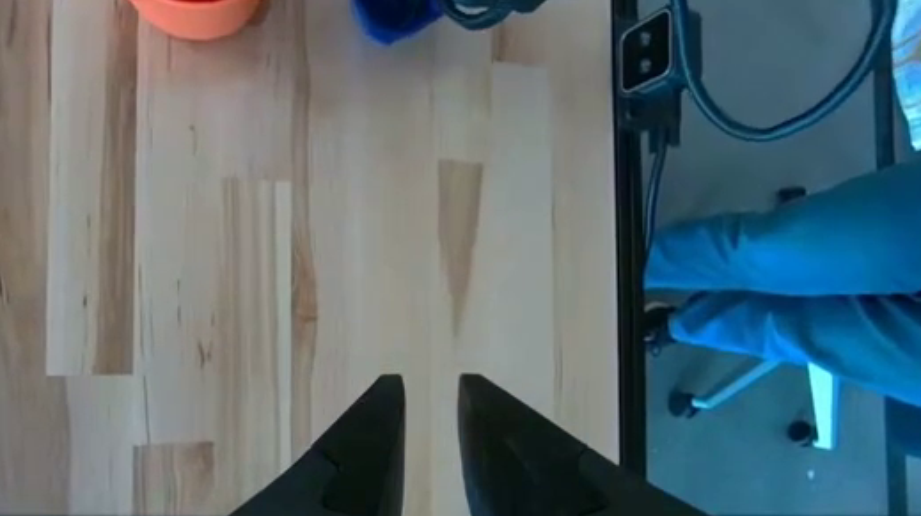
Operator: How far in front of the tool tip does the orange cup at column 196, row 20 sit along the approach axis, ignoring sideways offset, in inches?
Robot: 9.4 in
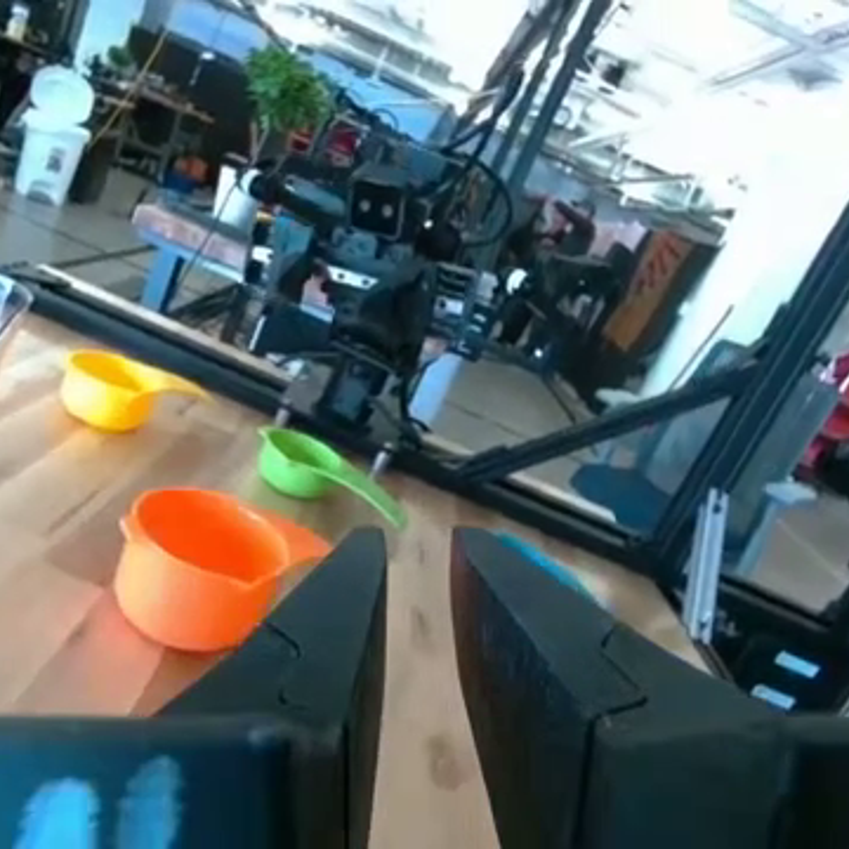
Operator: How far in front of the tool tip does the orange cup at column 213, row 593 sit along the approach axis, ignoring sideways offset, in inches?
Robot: 8.9 in
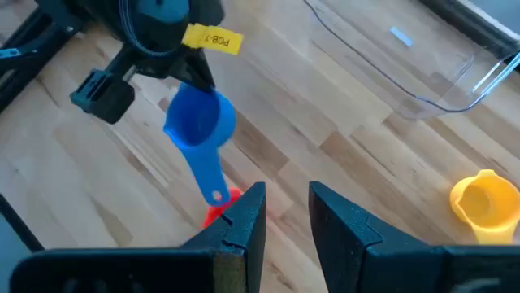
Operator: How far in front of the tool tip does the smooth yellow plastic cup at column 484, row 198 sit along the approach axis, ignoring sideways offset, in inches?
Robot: 8.8 in
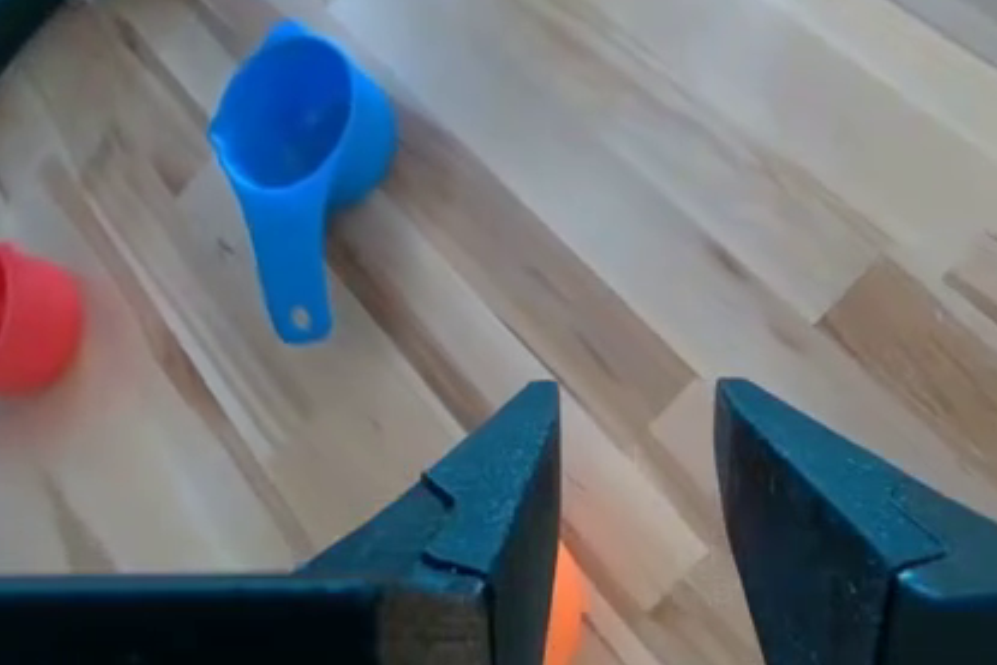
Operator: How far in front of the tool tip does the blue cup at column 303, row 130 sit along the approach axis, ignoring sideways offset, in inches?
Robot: 12.0 in
